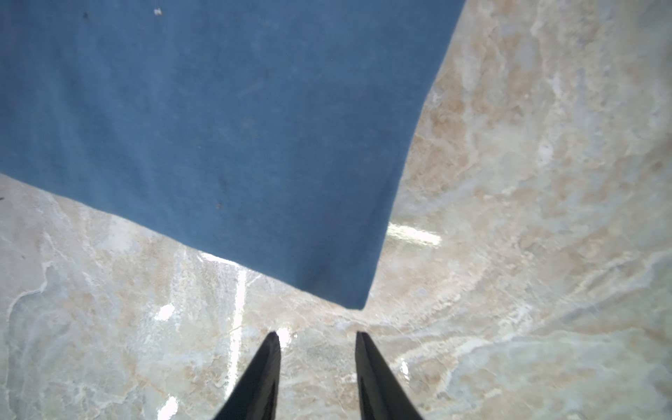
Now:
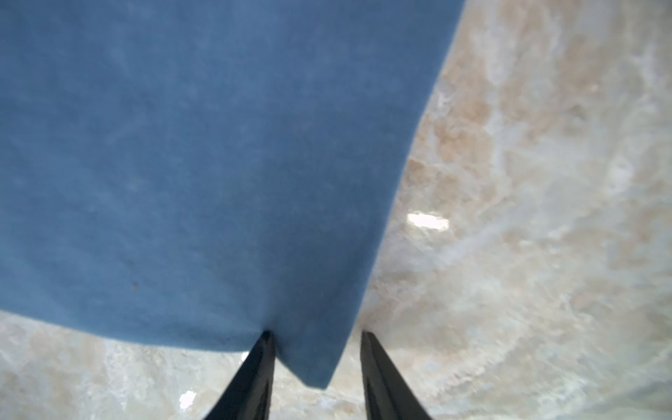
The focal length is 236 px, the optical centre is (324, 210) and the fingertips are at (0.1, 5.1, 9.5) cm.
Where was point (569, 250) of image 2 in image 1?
[516, 203]
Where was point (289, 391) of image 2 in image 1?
[313, 314]
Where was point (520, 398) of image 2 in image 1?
[486, 321]
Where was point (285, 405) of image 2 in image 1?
[309, 326]
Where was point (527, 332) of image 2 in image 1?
[490, 265]
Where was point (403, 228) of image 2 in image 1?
[407, 182]
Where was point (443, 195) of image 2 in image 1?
[434, 160]
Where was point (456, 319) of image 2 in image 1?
[441, 254]
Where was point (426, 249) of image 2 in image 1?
[422, 199]
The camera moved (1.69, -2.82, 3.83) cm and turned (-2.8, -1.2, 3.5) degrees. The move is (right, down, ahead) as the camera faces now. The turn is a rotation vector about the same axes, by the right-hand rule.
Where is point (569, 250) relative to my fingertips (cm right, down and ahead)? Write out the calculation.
Match in image 1: (516, 203)
Lens distortion: small
With the camera's turn undone = (516, 203) rotated by (2.8, 1.2, -3.5) degrees = (524, 179)
Disparity in y = 179 - 250 = -71 px
Pixels from centre = 179 - 210 = -31 px
Depth = (focal length × move down - pixels from centre × move ahead) / disparity = (236 × (-2.82) - (-31) × 3.83) / (-71) = (-665.52 - (-118.73)) / (-71) = -546.79 / (-71) = 7.7 cm
Right of the camera = (x - centre x) × depth / focal length = (569 - 324) × 7.7 / 236 = 8.0 cm
Down from the camera = (y - centre y) × depth / focal length = (250 - 210) × 7.7 / 236 = 1.3 cm
Offset = (right, down, depth) - fingertips = (8.0, 1.3, 7.7) - (0.1, 5.1, 9.5) = (7.9, -3.8, -1.8) cm
Would closing now pinch that exact spot? no
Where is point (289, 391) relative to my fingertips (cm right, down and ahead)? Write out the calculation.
Match in image 1: (313, 314)
Lens distortion: small
With the camera's turn undone = (313, 314) rotated by (2.8, 1.2, -3.5) degrees = (324, 301)
Disparity in y = 301 - 391 = -90 px
Pixels from centre = 301 - 210 = 91 px
Depth = (focal length × move down - pixels from centre × move ahead) / disparity = (236 × (-2.82) - 91 × 3.83) / (-90) = (-665.52 - 348.53) / (-90) = -1014.05 / (-90) = 11.3 cm
Right of the camera ≈ -1.7 cm
Down from the camera ≈ 8.1 cm
Offset = (right, down, depth) - fingertips = (-1.7, 8.1, 11.3) - (0.1, 5.1, 9.5) = (-1.8, 3.0, 1.8) cm
Would closing now pinch that exact spot? no
